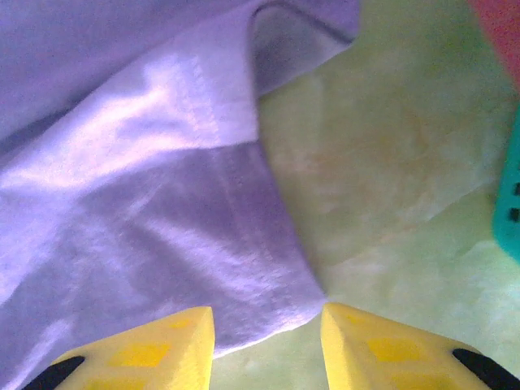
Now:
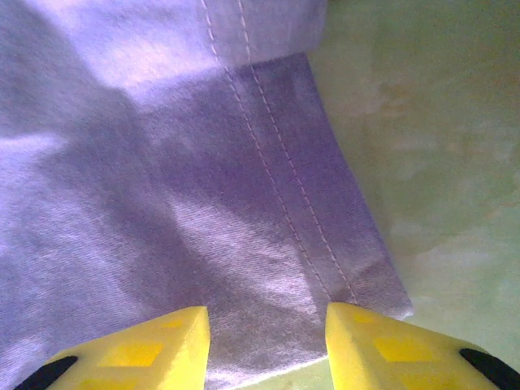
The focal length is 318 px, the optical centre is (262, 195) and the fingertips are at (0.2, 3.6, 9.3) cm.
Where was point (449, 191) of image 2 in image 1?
[354, 222]
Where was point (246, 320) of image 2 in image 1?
[216, 309]
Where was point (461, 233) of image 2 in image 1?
[363, 251]
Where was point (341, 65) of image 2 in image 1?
[280, 142]
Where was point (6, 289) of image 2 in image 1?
[48, 285]
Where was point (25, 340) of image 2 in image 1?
[59, 321]
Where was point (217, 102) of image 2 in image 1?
[200, 163]
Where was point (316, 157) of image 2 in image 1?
[263, 198]
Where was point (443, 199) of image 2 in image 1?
[350, 227]
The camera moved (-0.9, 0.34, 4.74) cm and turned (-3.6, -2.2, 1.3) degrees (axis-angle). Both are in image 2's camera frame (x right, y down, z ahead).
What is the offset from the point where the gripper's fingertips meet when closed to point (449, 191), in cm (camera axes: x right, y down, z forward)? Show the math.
Same point in image 1: (354, 222)
Lens distortion: small
With the camera's turn undone = (354, 222) rotated by (3.6, 2.2, -1.3) degrees = (367, 200)
Parallax in x = 367 − 449 = -82 px
Pixels from centre = 367 − 262 = 105 px
Depth = (focal length × move right − pixels from centre × move ahead) / parallax = (318 × (-0.9) − 105 × 4.74) / (-82) = (-286.2 − 497.7) / (-82) = -783.9 / (-82) = 9.6 cm
Right of the camera = (x − centre x) × depth / focal length = (449 − 262) × 9.6 / 318 = 5.6 cm
Down from the camera = (y − centre y) × depth / focal length = (191 − 195) × 9.6 / 318 = -0.1 cm
From the fingertips = (right, down, depth) − fingertips = (5.6, -0.1, 9.6) − (0.2, 3.6, 9.3) = (5.4, -3.7, 0.3) cm
Between the fingers? no
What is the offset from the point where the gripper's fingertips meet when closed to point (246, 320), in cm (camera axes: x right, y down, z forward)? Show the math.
Same point in image 1: (216, 309)
Lens distortion: small
With the camera's turn undone = (216, 309) rotated by (3.6, 2.2, -1.3) degrees = (232, 287)
Parallax in y = 287 − 320 = -33 px
Pixels from centre = 287 − 195 = 92 px
Depth = (focal length × move down − pixels from centre × move ahead) / parallax = (318 × 0.34 − 92 × 4.74) / (-33) = (108.12 − 436.08) / (-33) = -327.96 / (-33) = 9.9 cm
Right of the camera = (x − centre x) × depth / focal length = (246 − 262) × 9.9 / 318 = -0.5 cm
Down from the camera = (y − centre y) × depth / focal length = (320 − 195) × 9.9 / 318 = 3.9 cm
From the fingertips = (right, down, depth) − fingertips = (-0.5, 3.9, 9.9) − (0.2, 3.6, 9.3) = (-0.7, 0.3, 0.6) cm
Between the fingers? yes
